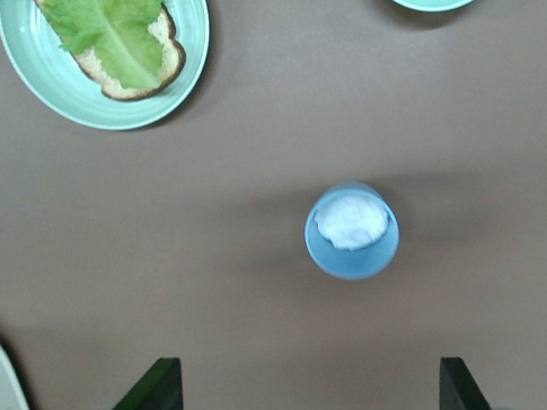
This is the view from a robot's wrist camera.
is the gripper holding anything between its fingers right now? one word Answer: No
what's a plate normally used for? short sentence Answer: A plate is normally used for holding or serving food.
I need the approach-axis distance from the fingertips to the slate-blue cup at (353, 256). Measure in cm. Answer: 26.9
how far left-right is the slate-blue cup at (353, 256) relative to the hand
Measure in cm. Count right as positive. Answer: 2.4
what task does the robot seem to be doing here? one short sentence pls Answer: It seems to be handling food and tableware, possibly making a sandwich.
